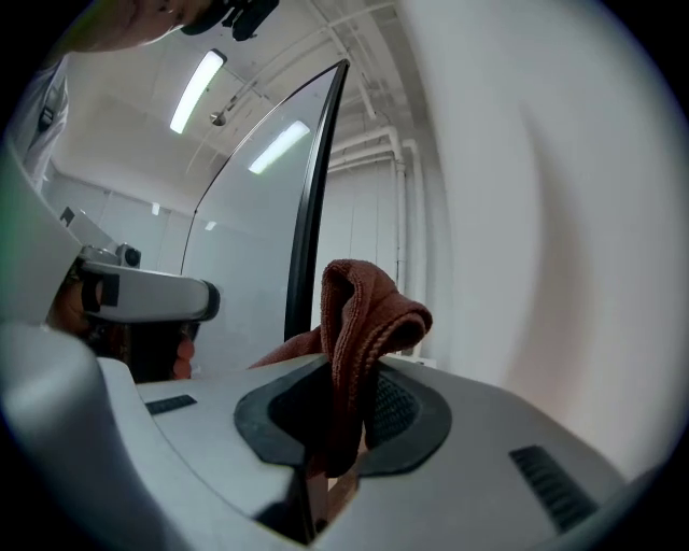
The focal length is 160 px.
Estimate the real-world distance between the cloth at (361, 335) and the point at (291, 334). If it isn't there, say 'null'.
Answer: 7.1 centimetres
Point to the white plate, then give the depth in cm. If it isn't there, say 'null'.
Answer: null
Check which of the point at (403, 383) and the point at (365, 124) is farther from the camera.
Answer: The point at (365, 124)
